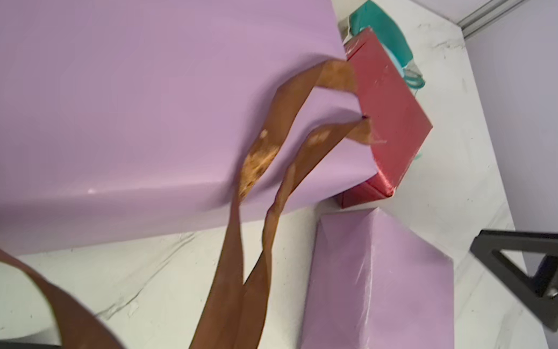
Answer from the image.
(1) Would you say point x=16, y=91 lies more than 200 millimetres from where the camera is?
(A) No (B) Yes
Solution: A
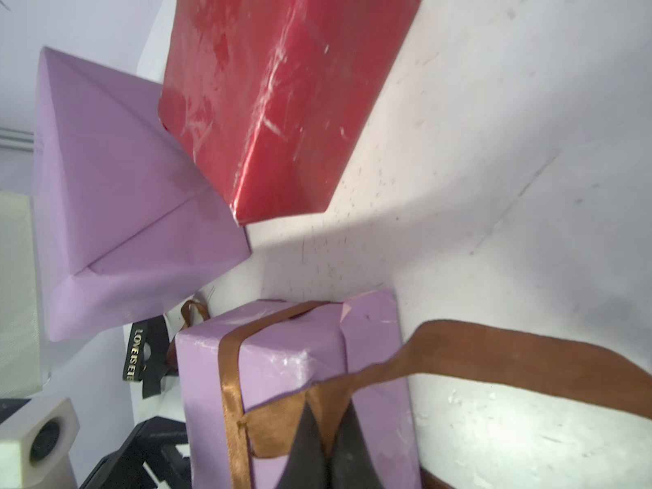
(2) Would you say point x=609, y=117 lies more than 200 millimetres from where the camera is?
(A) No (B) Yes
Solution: A
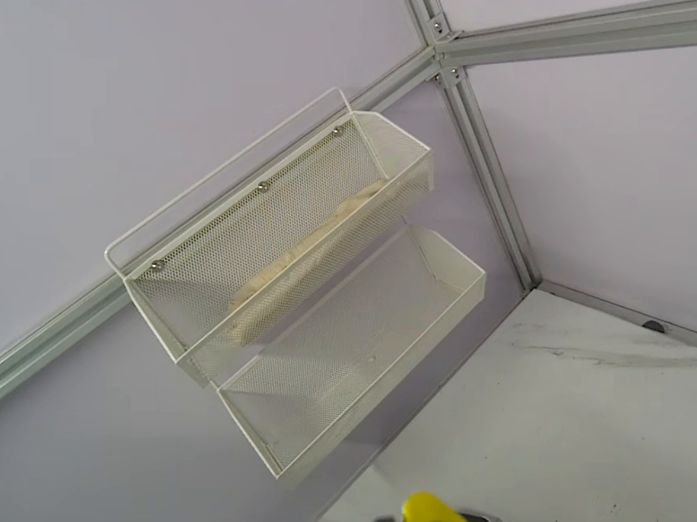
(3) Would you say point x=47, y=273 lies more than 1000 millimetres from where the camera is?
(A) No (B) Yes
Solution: A
